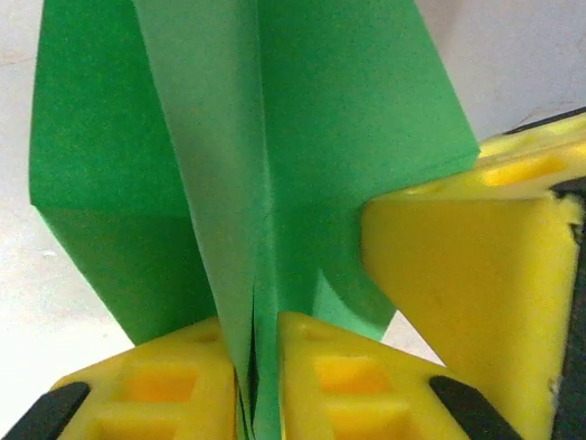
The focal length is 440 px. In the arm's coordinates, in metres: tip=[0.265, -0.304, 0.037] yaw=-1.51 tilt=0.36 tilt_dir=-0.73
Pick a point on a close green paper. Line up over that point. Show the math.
Close green paper: at (280, 53)
Spot straight below the gripper: (238, 292)
Gap right in the image ≈ 0.009 m
Gap up in the image ≈ 0.059 m
Image right, in the arm's axes = (cos(yaw), sin(yaw)) = (cos(-1.51), sin(-1.51)) = (0.061, -0.998)
Image up, in the arm's axes = (-sin(yaw), cos(yaw)) = (0.998, 0.061)
Move = gap right · image right + gap up · image up = 0.009 · (0.061, -0.998) + 0.059 · (0.998, 0.061) = (0.059, -0.005) m
New position = tip + move = (0.265, -0.304) + (0.059, -0.005) = (0.324, -0.309) m
Distance to move = √(0.059² + (-0.005)²) = 0.059 m
Lined up to begin with (within 0.02 m)? 0.059 ≥ 0.02, so no
